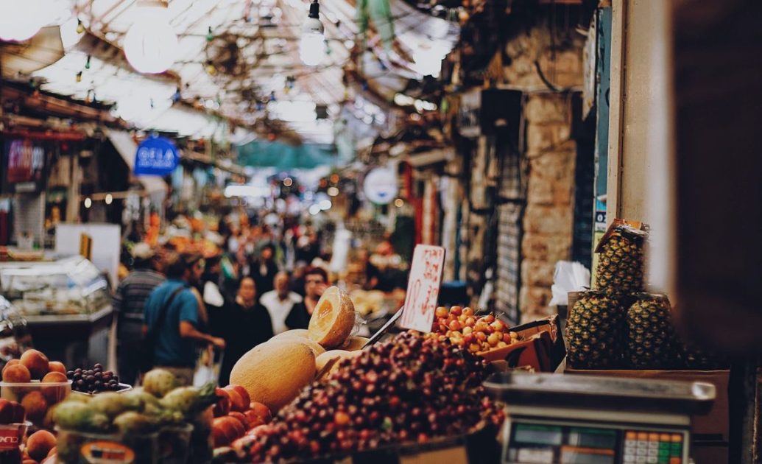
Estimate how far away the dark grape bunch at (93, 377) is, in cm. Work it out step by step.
Endpoints: (71, 382), (117, 376)
Actual size ≈ 24.7 cm
Size in the image = √((117 - 71)² + (382 - 376)²) = 46 px
Focal length ≈ 820 px
Distance = focal length × actual size / size in the image = 820 × 24.7 / 46 = 440.3 cm
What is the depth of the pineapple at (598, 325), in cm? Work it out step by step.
Endpoints: (594, 290), (594, 369)
Actual size ≈ 33.4 cm
Size in the image = 369 - 290 = 79 px
Distance = focal length × actual size / size in the image = 820 × 33.4 / 79 = 346.7 cm
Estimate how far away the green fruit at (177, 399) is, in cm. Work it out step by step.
Endpoints: (160, 399), (195, 399)
Actual size ≈ 12.2 cm
Size in the image = 195 - 160 = 35 px
Distance = focal length × actual size / size in the image = 820 × 12.2 / 35 = 285.8 cm
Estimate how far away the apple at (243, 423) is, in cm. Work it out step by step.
Endpoints: (230, 411), (245, 434)
Actual size ≈ 11.3 cm
Size in the image = √((245 - 230)² + (434 - 411)²) = 27 px
Distance = focal length × actual size / size in the image = 820 × 11.3 / 27 = 343.2 cm
